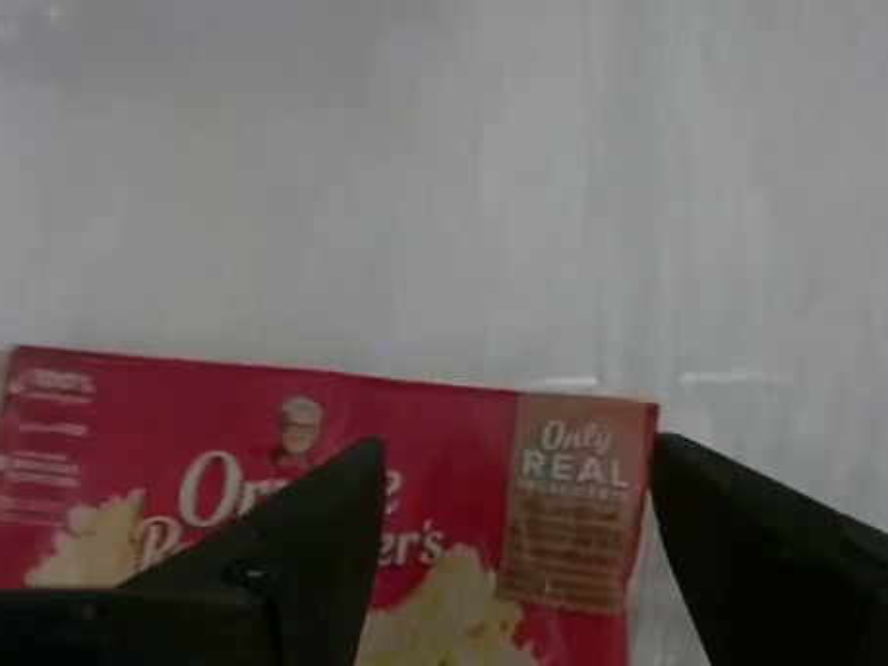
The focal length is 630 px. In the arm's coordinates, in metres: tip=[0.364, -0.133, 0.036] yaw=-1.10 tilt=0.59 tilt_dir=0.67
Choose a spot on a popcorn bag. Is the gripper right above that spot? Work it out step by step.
Popcorn bag: pixel (146, 444)
Where the gripper would land: (520, 462)
Offset right in the picture ≈ -0.086 m
Offset up in the picture ≈ 0.005 m
Picture right, in the arm's axes = (cos(yaw), sin(yaw)) = (cos(-1.10), sin(-1.10)) = (0.454, -0.891)
Picture up, in the arm's axes = (-sin(yaw), cos(yaw)) = (0.891, 0.454)
Move = offset right × picture right + offset up × picture up = -0.086 × (0.454, -0.891) + 0.005 × (0.891, 0.454) = (-0.035, 0.079) m
Target = tip + move = (0.364, -0.133) + (-0.035, 0.079) = (0.329, -0.054) m
Length of the move = √((-0.035)² + 0.079²) = 0.086 m
Lined up (within 0.02 m)? 0.086 ≥ 0.02, so no
